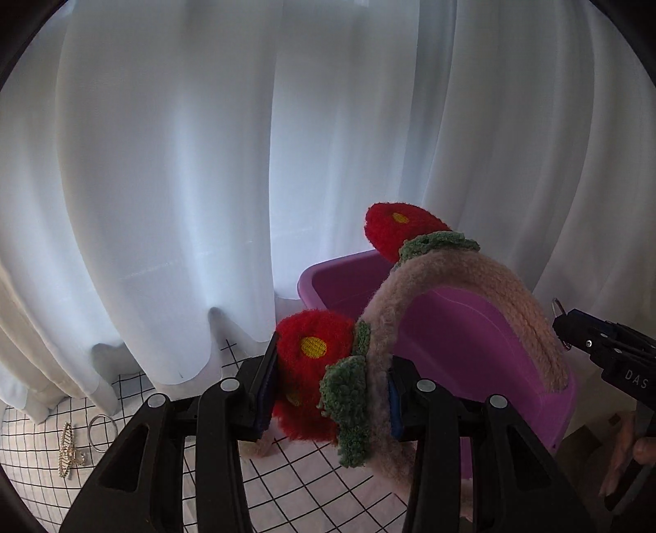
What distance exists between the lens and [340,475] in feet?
0.873

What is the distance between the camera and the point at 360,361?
9.2 centimetres

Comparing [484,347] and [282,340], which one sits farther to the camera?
[484,347]

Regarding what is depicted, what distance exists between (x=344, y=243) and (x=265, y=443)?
0.313 m

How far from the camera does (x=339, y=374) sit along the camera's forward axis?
0.279 feet

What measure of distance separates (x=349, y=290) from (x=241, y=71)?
0.314 metres

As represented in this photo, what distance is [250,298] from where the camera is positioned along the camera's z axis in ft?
1.041

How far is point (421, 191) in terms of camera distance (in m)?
0.427

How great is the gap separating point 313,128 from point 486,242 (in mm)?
365

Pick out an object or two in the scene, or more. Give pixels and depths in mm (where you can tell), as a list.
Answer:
- fluffy pink headband (472, 283): 133 mm
- thin ring (101, 427)
- checked cloth (287, 496)

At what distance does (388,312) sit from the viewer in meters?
0.103

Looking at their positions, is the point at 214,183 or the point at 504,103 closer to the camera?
the point at 214,183

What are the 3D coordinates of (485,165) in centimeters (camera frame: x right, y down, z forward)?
(27.8, -19.3, 35.4)

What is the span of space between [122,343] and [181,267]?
21.4 centimetres

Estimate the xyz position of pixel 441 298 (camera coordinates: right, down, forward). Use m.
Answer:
(0.195, 0.042, 0.404)

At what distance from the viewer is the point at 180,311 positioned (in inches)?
9.91

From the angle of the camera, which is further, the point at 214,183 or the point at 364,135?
the point at 364,135

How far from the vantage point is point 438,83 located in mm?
306
